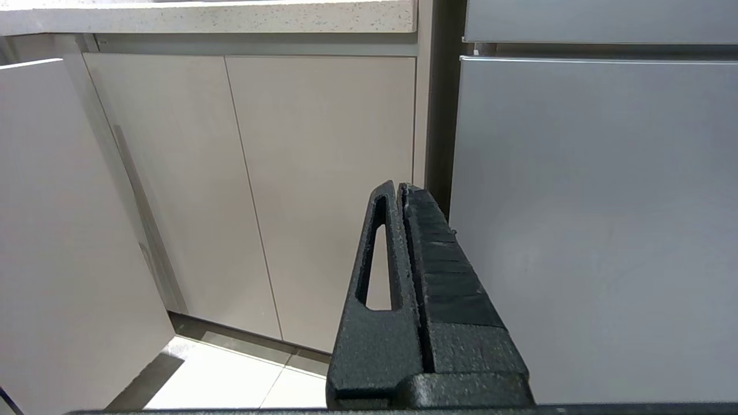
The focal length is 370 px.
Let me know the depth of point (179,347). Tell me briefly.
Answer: The range from the camera to point (179,347) is 100.9 cm.
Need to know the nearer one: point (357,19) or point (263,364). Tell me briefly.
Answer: Of point (357,19) and point (263,364), the one in front from the camera's view is point (357,19).
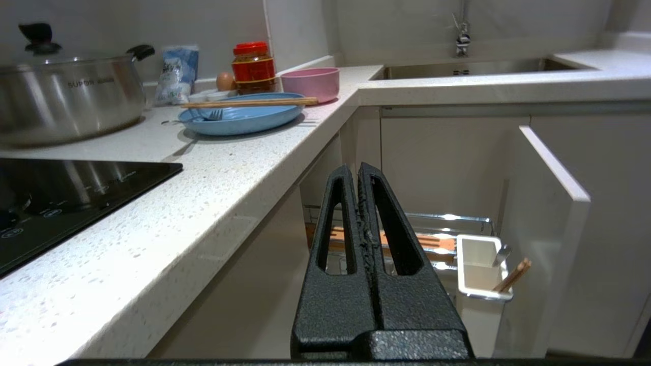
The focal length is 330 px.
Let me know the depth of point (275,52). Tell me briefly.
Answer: The range from the camera to point (275,52) is 77.2 cm.
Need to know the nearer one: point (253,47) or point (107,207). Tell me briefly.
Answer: Of point (253,47) and point (107,207), the one in front from the camera's view is point (107,207).
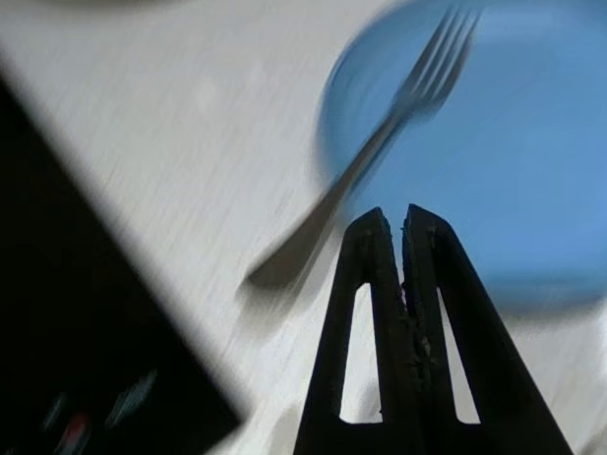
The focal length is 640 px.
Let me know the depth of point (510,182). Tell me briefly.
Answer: The range from the camera to point (510,182) is 32.7 cm.
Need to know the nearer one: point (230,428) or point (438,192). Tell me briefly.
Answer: Of point (230,428) and point (438,192), the one in front from the camera's view is point (230,428).
